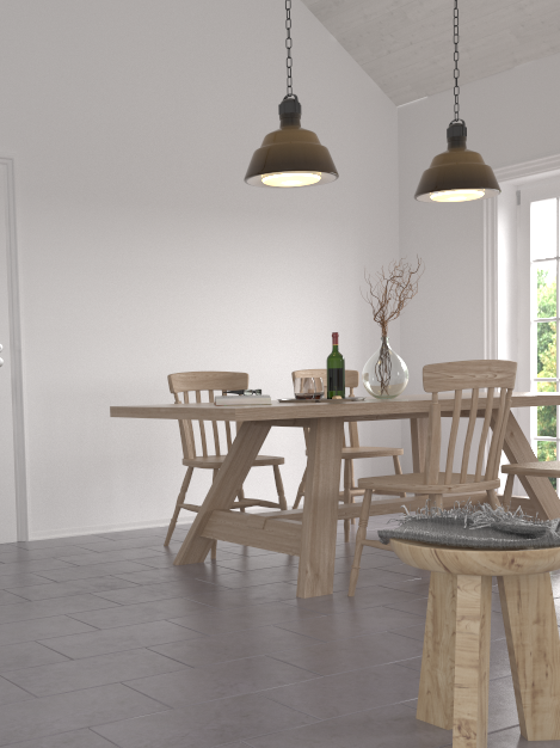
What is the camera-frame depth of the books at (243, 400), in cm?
448.6
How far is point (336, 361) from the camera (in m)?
4.67
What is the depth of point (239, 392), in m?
4.47
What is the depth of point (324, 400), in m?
4.68
